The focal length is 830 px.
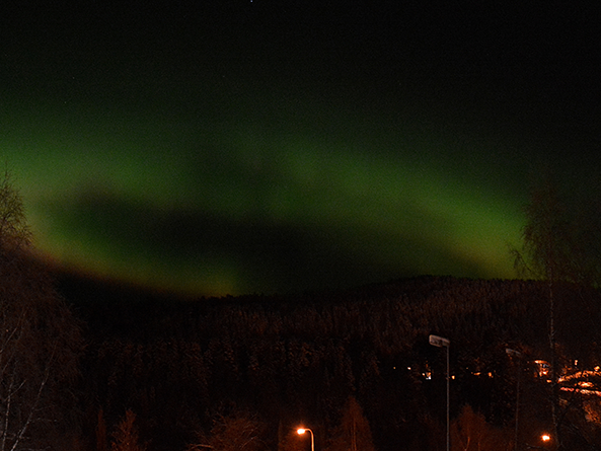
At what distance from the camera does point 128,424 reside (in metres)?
53.1

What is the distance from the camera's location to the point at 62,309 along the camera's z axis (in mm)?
19158

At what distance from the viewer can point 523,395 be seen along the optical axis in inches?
1262

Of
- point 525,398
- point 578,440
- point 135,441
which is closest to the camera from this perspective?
point 578,440

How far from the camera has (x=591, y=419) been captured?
24045 mm

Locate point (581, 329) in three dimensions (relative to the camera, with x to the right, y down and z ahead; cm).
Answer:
(698, 261, 2118)

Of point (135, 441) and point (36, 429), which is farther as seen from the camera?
point (135, 441)

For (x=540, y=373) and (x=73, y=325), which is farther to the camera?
(x=540, y=373)

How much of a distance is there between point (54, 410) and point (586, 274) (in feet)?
44.2

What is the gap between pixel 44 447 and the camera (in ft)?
60.6

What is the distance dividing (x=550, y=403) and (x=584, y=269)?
13.2 ft

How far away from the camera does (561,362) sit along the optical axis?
2358cm

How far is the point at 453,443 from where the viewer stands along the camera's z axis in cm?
7391

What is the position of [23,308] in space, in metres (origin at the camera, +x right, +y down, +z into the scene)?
(-6.19, 1.86, 18.26)

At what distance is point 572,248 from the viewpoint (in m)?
22.3

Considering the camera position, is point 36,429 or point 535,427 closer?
point 36,429

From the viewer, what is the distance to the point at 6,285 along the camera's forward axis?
1811 cm

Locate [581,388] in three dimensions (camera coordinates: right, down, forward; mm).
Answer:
(6883, 4016, 20867)

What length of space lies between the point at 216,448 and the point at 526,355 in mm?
26847

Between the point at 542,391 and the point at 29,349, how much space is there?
13.8 meters

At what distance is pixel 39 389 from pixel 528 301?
16553 mm

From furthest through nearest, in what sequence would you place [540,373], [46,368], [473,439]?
[473,439] → [540,373] → [46,368]

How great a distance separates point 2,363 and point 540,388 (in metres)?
14.3
